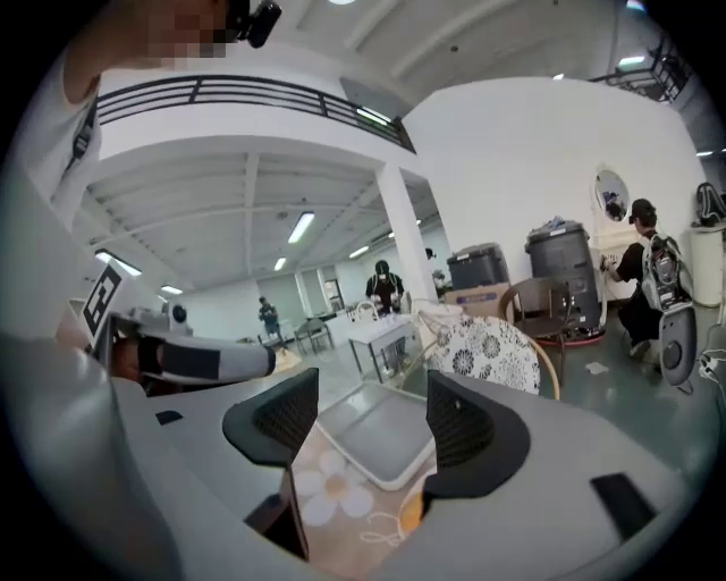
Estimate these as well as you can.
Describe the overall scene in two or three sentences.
A gripper with two dark, textured jaws reaches over a table in a large white-walled indoor space with an upper balcony. Several people in dark clothing are around the room, one of them crouching on the right with gear on their back. Chairs, tables and large dark bins are also visible.
What is the Euclidean distance between the tray at <380, 436> and point <324, 182> in feet? Digits only.
9.0
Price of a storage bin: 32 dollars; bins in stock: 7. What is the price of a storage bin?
The price of a storage bin is 32 dollars.
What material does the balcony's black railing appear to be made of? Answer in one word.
Metal
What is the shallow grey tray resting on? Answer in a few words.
A surface with a flower pattern
